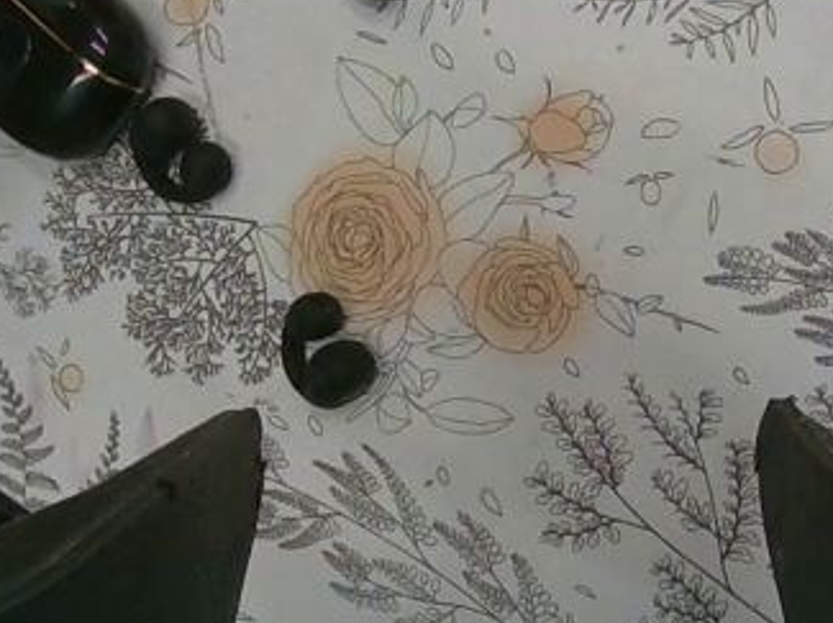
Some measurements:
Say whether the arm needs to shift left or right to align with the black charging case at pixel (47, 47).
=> left
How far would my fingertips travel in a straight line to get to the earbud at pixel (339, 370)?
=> around 92 mm
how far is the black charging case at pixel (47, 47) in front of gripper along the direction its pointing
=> around 120 mm
